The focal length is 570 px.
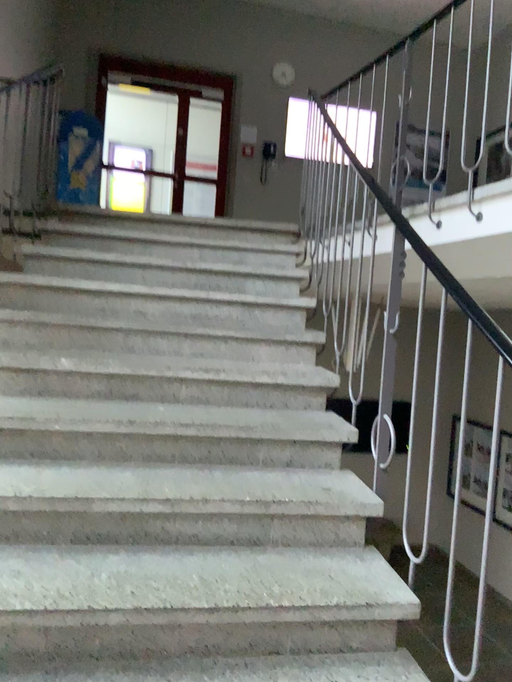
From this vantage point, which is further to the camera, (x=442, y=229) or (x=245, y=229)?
(x=245, y=229)

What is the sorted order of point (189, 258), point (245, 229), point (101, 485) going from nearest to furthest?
point (101, 485), point (189, 258), point (245, 229)

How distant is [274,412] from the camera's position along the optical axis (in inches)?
87.3

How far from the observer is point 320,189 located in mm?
3572

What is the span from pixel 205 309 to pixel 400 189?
121cm

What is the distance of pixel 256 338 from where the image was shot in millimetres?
2656

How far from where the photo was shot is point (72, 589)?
1.44 meters

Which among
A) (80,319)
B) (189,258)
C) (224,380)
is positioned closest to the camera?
(224,380)

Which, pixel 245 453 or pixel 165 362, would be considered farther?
pixel 165 362

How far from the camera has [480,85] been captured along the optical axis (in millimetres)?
2469

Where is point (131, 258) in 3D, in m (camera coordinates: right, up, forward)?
(-0.70, 0.43, 3.23)

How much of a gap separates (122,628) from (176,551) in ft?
1.02

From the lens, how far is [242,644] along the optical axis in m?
1.49

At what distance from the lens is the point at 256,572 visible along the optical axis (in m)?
1.61

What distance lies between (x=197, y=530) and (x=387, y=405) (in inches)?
28.7

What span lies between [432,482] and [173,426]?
904mm

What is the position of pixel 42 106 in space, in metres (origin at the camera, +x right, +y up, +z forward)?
(-1.26, 1.35, 3.39)

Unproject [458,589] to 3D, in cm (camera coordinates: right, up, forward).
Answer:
(53, -67, 149)

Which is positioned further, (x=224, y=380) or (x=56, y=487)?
(x=224, y=380)

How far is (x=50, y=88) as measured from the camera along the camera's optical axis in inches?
138

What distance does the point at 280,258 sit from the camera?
3.52m

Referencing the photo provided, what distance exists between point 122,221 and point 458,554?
9.85ft

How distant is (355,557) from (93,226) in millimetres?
2676
